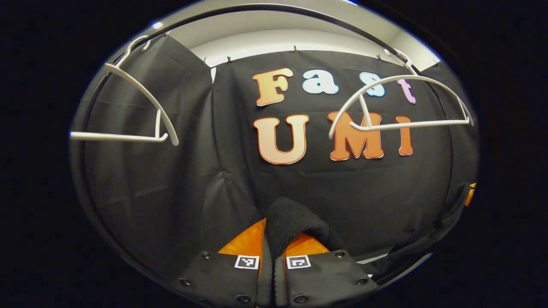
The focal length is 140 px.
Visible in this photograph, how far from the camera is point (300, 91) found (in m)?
0.748

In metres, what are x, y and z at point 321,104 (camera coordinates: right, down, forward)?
(0.277, -0.346, 0.716)

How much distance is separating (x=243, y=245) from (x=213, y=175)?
0.788 m

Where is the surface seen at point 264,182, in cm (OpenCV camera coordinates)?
(-6.0, 18.7, 83.5)

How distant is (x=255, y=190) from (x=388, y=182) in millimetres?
890

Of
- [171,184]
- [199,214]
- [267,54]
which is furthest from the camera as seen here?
[267,54]

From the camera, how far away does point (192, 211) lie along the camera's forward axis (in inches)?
22.75

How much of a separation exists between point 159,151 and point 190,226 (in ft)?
1.497

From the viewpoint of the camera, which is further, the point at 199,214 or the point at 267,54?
the point at 267,54

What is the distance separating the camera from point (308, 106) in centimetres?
73.5

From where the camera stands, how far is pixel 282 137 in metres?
0.776

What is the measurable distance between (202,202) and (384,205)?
1168mm

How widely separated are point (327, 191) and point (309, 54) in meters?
1.110

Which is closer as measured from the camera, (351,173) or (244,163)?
(351,173)

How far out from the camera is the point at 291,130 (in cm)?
76.0

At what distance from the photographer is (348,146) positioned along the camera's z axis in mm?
672

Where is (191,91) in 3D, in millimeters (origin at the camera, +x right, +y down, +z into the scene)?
(-517, -458, 653)

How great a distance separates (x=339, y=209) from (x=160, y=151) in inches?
39.96

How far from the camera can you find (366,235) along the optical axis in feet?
2.280

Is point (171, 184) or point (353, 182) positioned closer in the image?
point (171, 184)

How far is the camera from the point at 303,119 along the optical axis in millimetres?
720

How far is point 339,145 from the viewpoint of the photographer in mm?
677

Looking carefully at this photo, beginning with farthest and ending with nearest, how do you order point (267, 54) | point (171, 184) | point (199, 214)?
point (267, 54), point (199, 214), point (171, 184)
